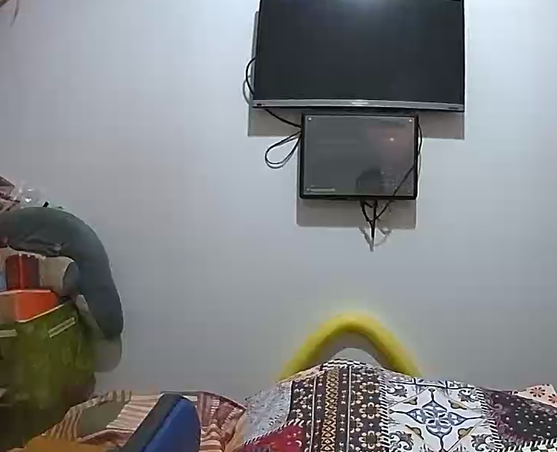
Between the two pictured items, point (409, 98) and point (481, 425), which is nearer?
point (481, 425)

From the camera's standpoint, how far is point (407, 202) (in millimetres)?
1620

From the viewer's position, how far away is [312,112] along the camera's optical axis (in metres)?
1.581

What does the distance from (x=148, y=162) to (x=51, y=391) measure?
0.875 meters

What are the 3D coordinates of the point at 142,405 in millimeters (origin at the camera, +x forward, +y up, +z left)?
(1105, -434, 361)

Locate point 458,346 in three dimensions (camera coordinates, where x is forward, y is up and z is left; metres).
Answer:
(1.630, -0.448, -0.658)

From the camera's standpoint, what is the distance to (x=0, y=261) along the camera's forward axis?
152.1 centimetres

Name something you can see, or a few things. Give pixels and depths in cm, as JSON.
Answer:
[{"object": "TV", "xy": [359, 50], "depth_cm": 154.1}]

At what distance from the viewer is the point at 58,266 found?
1.574 m

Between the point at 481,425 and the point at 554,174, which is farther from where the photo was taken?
the point at 554,174

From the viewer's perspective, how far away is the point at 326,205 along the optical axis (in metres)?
1.657

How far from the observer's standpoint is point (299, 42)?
1.566 metres

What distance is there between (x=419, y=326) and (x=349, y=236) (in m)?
0.420

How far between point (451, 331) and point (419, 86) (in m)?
0.896

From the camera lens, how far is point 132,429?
98.1 centimetres

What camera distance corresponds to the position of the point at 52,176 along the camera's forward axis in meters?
1.781

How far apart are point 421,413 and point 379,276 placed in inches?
34.01
